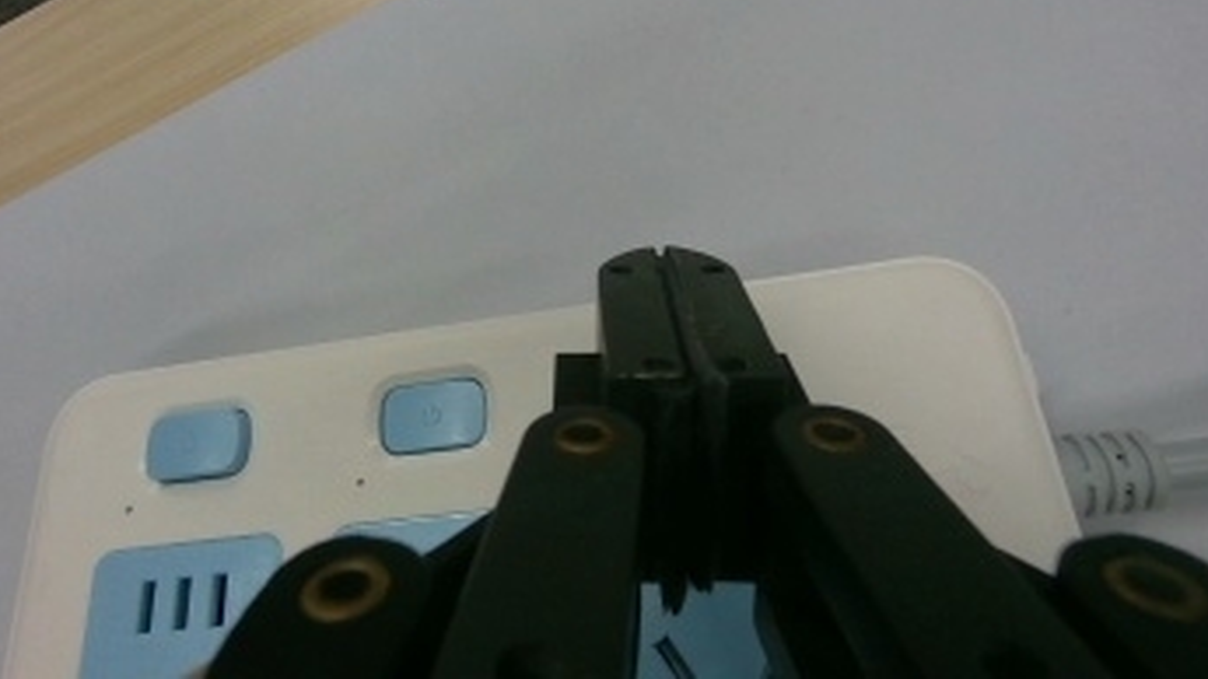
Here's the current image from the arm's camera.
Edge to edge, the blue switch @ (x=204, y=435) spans 1.1 cm.
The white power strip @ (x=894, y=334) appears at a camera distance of 11.6 cm.
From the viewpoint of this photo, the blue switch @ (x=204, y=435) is 12.8 cm away.
